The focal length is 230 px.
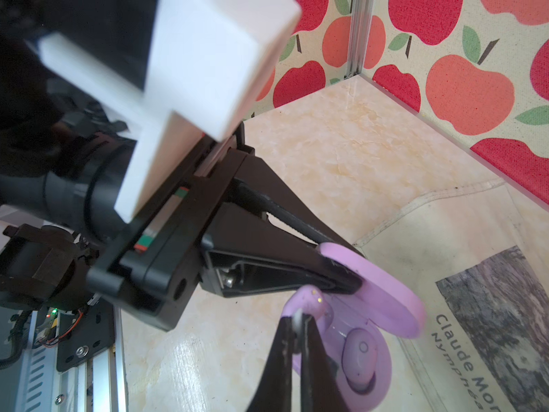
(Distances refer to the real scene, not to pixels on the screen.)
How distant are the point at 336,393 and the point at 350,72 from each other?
2.676 ft

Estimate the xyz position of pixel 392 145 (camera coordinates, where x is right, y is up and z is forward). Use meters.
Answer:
(0.273, 0.129, 0.502)

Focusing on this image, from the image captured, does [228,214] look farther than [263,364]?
No

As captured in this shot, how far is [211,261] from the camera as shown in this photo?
10.2 centimetres

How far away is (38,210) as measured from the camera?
0.118 m

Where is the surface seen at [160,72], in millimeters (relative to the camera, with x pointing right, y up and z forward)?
(-25, 27, 52)

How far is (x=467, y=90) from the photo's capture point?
45.4 cm

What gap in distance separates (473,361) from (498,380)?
0.023m

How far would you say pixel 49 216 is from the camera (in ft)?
0.387

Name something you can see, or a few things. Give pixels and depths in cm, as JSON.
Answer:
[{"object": "seated earbud", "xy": [359, 352], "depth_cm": 10.5}, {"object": "case", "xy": [383, 377], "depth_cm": 10.3}]

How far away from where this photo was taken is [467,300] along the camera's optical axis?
252 millimetres

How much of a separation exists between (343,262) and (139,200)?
8.4 centimetres

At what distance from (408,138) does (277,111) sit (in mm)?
336

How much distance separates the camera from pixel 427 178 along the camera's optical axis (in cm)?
44.4

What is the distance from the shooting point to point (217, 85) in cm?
5.0

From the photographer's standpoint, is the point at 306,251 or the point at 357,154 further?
the point at 357,154

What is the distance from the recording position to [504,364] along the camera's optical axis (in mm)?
223

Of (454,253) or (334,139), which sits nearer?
(454,253)
